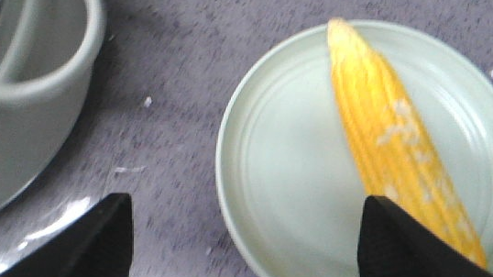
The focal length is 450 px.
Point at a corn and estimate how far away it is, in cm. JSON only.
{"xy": [400, 167], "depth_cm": 25.9}
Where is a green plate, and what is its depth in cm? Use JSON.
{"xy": [289, 183], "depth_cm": 29.8}
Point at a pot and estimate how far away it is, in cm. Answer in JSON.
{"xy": [29, 43], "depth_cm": 19.9}
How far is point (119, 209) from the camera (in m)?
0.104
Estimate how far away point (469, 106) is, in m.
0.304
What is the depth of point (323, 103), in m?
0.311
